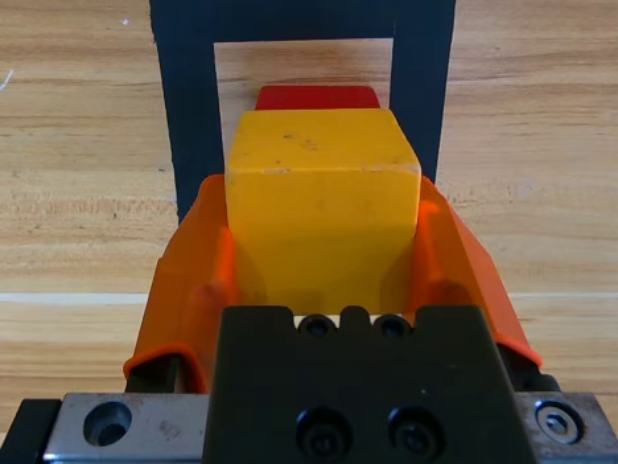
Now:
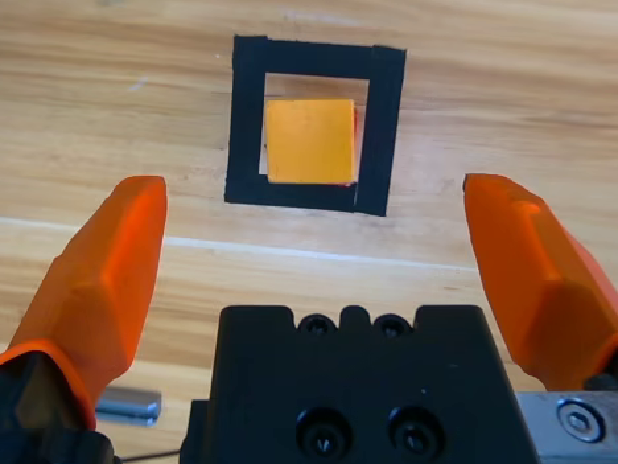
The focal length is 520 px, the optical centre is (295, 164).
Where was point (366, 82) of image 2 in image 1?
[388, 43]
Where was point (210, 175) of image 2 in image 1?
[152, 208]
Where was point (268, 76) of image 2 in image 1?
[219, 47]
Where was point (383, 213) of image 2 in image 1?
hidden
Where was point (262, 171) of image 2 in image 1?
hidden
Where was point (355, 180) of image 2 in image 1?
hidden
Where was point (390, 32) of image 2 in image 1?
out of view
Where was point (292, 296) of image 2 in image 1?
hidden
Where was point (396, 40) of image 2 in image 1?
out of view
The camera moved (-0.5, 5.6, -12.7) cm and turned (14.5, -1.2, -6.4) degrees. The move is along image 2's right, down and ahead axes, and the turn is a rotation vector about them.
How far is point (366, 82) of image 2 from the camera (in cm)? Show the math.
Same point in image 1: (388, 43)
Lens distortion: small
Without the rotation = (388, 43) rotated by (-14.5, 1.2, 6.4) degrees = (402, 188)
Disparity in y = 188 - 82 = 106 px
Pixels from centre = 188 - 164 = 24 px
Depth = (focal length × move down - pixels from centre × move ahead) / disparity = (520 × 5.6 - 24 × (-12.7)) / 106 = (2912 - (-304.8)) / 106 = 3216.8 / 106 = 30.3 cm
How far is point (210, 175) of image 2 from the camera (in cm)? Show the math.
Same point in image 1: (152, 208)
Lens distortion: small
Without the rotation = (152, 208) rotated by (-14.5, 1.2, 6.4) degrees = (145, 329)
Disparity in y = 329 - 175 = 154 px
Pixels from centre = 329 - 164 = 165 px
Depth = (focal length × move down - pixels from centre × move ahead) / disparity = (520 × 5.6 - 165 × (-12.7)) / 154 = (2912 - (-2095.5)) / 154 = 5007.5 / 154 = 32.5 cm
